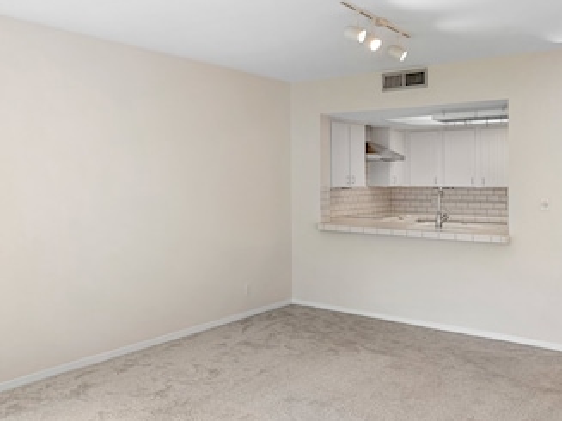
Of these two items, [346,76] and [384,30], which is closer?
[384,30]

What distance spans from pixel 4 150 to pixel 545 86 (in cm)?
431

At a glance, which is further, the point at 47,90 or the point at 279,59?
the point at 279,59

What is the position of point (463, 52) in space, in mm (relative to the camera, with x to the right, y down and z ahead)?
(1547, -1359, 4876)

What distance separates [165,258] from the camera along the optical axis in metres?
4.93

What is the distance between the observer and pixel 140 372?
417 cm

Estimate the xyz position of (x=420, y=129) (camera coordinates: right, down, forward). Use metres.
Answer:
(1.77, -1.05, 7.32)

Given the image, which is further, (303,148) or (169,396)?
(303,148)

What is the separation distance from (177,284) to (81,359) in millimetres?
1100

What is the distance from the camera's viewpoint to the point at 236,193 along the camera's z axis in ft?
18.6

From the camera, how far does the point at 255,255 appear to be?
596 cm

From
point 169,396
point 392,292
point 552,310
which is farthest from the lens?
point 392,292

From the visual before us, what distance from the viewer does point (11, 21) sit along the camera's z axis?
3.68 m

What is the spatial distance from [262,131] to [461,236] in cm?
224

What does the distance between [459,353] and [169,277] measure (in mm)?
2521

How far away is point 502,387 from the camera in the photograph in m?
4.04

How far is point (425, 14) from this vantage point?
3741 millimetres

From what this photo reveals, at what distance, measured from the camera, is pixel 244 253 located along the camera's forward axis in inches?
229

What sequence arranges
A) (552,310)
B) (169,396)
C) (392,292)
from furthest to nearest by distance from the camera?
(392,292) > (552,310) > (169,396)

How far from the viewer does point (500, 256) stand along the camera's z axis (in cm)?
522

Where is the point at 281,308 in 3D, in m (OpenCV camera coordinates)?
(-0.01, 1.06, 6.27)

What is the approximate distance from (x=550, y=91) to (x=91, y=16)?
12.3 ft

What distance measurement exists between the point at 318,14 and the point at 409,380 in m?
2.62
